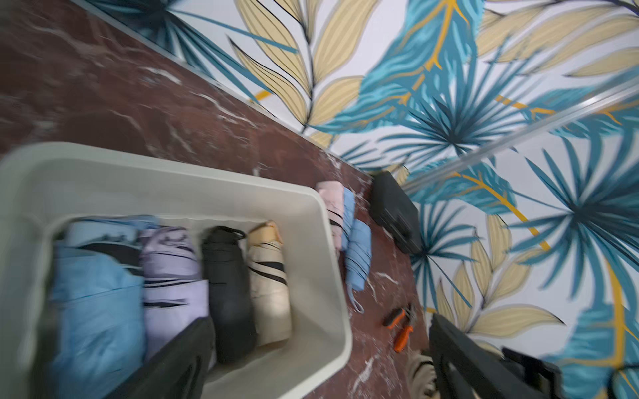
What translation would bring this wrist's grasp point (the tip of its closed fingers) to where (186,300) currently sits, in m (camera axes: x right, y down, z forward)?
(-0.150, 0.058, 0.158)

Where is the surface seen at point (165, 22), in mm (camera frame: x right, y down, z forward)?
(-264, -285, 385)

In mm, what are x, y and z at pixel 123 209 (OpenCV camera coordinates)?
(-212, 11, 242)

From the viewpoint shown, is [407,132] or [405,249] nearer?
[407,132]

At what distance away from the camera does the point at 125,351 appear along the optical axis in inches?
8.10

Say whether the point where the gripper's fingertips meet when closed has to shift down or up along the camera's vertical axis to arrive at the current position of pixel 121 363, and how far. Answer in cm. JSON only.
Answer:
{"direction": "down", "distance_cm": 8.9}

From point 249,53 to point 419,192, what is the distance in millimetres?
780

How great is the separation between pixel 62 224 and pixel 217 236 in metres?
0.150

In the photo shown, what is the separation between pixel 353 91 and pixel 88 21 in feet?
1.561

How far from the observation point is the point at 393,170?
33.98 inches

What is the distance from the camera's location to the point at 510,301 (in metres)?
0.645

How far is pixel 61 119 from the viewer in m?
0.270

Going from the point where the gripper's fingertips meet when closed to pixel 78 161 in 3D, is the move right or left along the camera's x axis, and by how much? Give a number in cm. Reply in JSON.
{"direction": "left", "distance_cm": 17.3}

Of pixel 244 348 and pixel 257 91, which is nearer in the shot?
pixel 244 348

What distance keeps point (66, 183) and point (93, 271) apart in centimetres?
7.7

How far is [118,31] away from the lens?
35.3cm

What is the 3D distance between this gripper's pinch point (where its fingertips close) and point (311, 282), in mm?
242

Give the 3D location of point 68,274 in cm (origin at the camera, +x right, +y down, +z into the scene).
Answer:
(-21.6, 6.1, 19.3)

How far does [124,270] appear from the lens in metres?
0.222

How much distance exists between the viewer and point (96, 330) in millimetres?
193

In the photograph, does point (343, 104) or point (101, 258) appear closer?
point (101, 258)

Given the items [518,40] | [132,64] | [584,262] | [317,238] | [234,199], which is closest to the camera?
[234,199]

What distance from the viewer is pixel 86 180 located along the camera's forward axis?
18.2 centimetres

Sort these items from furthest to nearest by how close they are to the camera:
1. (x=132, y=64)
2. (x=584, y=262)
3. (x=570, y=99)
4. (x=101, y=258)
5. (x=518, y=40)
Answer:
(x=570, y=99)
(x=584, y=262)
(x=518, y=40)
(x=132, y=64)
(x=101, y=258)

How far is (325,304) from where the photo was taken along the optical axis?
30.8 centimetres

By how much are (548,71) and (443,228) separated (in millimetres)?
496

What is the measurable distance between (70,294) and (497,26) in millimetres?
743
